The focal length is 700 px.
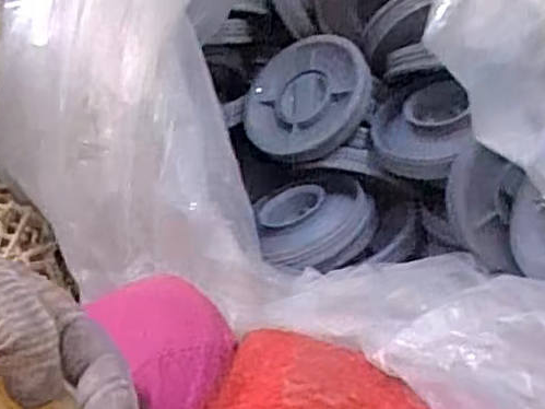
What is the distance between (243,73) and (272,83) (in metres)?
0.042

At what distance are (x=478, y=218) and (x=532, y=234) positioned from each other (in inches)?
1.98

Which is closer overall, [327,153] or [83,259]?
[83,259]

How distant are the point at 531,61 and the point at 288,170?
10.60 inches

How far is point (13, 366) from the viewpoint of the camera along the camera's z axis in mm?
264

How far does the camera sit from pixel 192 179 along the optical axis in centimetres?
53.5

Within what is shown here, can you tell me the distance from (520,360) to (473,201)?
19.4cm

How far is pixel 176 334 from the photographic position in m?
0.437

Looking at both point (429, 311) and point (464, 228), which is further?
point (464, 228)

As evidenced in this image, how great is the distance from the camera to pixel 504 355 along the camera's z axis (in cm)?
42.5

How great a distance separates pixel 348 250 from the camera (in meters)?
0.638

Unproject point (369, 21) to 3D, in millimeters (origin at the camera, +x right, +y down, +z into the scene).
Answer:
(98, -184, 700)

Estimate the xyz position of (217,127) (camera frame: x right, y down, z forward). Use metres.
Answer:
(-0.045, -0.064, 0.582)

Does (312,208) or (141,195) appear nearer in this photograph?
(141,195)

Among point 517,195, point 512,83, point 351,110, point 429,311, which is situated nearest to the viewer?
point 429,311

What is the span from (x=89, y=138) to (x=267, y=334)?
220 millimetres

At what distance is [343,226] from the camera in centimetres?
62.8

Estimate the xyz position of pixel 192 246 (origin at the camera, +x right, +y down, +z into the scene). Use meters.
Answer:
(-0.062, 0.032, 0.539)

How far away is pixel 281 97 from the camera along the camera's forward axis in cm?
70.9

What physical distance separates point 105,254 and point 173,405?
0.543 feet

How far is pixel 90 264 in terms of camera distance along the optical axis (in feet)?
1.804

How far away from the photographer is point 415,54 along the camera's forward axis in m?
0.621

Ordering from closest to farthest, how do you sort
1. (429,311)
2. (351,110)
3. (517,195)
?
(429,311) → (517,195) → (351,110)
